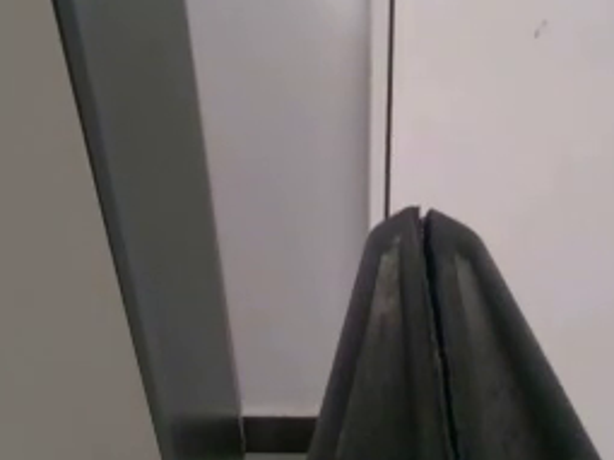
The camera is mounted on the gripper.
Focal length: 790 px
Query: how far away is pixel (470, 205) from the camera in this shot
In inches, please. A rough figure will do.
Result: Depth: 21 inches.
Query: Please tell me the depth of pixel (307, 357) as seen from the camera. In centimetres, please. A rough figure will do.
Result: It's about 104 centimetres away.
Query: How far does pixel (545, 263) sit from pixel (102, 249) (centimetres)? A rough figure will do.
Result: I'd say 33 centimetres.
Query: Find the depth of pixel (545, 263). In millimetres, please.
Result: Depth: 570 millimetres.
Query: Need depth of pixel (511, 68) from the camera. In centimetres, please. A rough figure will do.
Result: Close to 49 centimetres.
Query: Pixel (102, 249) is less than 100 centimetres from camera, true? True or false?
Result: true
